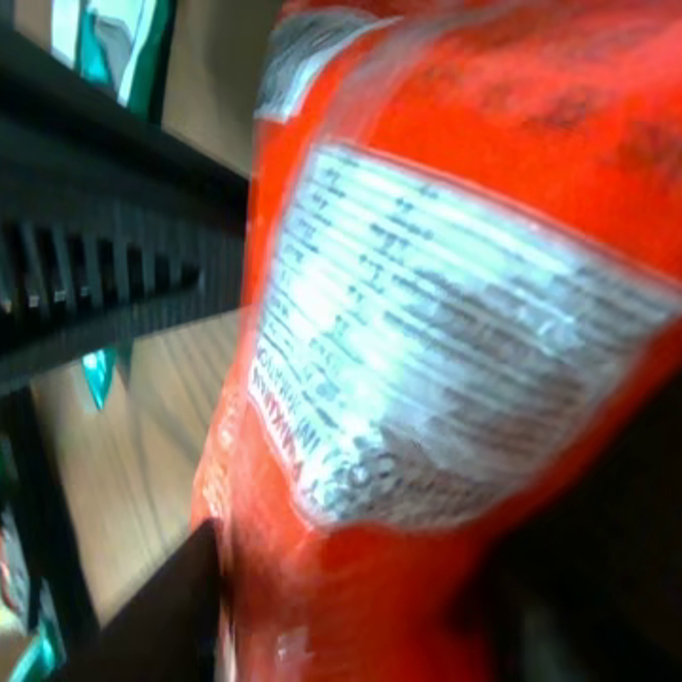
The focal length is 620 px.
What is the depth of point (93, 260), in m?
0.106
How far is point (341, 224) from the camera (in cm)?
6.9
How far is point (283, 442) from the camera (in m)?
0.075
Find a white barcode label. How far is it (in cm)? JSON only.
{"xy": [459, 328], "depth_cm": 6.1}
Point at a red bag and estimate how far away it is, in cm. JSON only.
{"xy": [546, 169], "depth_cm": 5.5}
